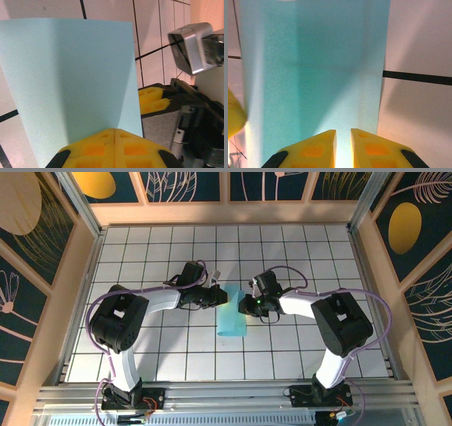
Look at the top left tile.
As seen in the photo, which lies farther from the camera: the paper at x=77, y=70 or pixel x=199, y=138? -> pixel x=199, y=138
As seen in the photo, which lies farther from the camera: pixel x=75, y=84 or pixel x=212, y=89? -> pixel x=212, y=89
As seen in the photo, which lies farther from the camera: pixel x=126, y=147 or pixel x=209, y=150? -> pixel x=209, y=150
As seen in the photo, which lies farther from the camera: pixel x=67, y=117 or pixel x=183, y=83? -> pixel x=183, y=83
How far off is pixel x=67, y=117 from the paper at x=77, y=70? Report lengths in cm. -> 2.8
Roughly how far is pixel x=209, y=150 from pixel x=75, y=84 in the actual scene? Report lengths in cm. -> 11.5
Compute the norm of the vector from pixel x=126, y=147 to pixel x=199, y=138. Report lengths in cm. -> 8.7
